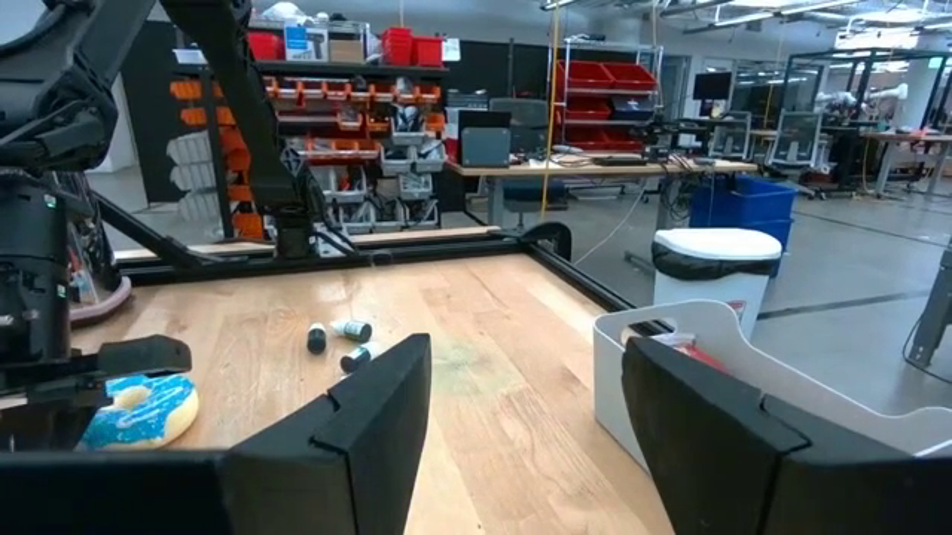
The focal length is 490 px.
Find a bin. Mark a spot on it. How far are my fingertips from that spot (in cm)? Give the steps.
Where the fingertips would meet: pixel (526, 354), depth ≈ 10.9 cm
Bin: pixel (716, 262), depth ≈ 161.7 cm
Ahead = object depth − fingertip depth = 161.7 − 10.9 = 150.8 cm
Right of the fingertips ≈ 78.3 cm
Down from the fingertips ≈ -5.2 cm
Total distance = √(ahead² + right² + down²) = √(150.8² + 78.3² + (-5.2)²) = 170.0 cm
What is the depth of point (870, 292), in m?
2.755
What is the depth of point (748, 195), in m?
2.631
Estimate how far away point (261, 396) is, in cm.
40.9
